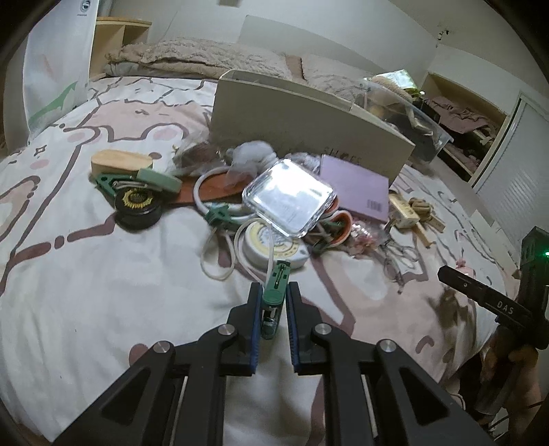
From this vantage point, how far off is the spot near (275, 295)? Answer in a sentence.
Along the camera's viewing axis, the spot near (275, 295) is 11.0 cm out.
Tell me whether the round tape measure near (289, 250) is closer to the camera than the surface at (382, 214). (yes/no)
Yes.
How far away does the purple booklet near (357, 187) sit from the point where this was shot? Answer in a sentence.
The purple booklet near (357, 187) has a depth from the camera of 23.4 cm.
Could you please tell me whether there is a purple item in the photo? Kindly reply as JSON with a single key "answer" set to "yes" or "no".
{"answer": "yes"}
which is nearer, the spot near (137, 206) or the beige shoe box near (309, 134)
Answer in a sentence.
Between the spot near (137, 206) and the beige shoe box near (309, 134), the one more in the foreground is the spot near (137, 206).
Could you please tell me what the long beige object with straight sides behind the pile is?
It looks like a long beige box.
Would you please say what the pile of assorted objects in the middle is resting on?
The pile is resting on a pale, patterned cloth that looks like bedding.
